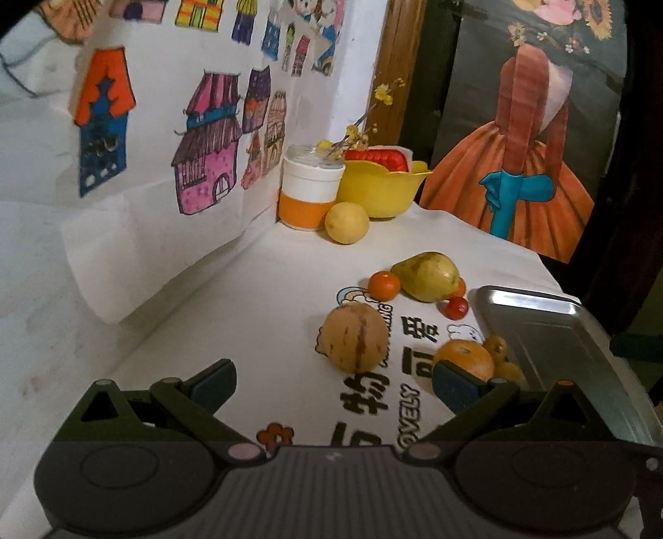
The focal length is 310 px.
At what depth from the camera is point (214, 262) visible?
0.279 m

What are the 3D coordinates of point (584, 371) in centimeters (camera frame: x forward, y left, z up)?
(24.9, -27.9, -9.3)

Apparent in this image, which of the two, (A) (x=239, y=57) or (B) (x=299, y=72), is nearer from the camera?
(A) (x=239, y=57)

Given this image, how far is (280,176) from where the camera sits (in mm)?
398

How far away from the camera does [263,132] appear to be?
286mm

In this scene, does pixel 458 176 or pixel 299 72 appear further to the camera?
pixel 458 176

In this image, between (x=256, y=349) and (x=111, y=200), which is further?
(x=256, y=349)

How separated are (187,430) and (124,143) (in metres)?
0.158

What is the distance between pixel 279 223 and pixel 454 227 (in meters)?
0.350

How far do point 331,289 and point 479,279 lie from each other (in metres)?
0.226

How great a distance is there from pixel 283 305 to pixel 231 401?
113mm

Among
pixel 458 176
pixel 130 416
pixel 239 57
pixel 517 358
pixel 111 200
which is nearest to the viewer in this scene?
pixel 130 416

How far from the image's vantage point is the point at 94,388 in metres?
0.077

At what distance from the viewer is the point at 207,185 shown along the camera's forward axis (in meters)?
0.222

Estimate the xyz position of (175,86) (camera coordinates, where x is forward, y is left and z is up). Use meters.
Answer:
(0.145, 0.101, 0.128)

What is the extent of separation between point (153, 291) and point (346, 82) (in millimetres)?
581

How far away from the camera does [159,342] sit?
200 mm

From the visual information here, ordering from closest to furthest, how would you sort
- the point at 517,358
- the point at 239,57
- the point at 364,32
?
1. the point at 239,57
2. the point at 517,358
3. the point at 364,32

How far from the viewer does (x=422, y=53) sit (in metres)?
0.626

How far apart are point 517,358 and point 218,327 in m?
0.275

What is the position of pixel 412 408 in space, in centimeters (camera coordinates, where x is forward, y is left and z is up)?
(19.9, -5.5, -8.4)

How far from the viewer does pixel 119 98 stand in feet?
0.367

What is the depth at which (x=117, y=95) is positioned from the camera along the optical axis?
4.33 inches
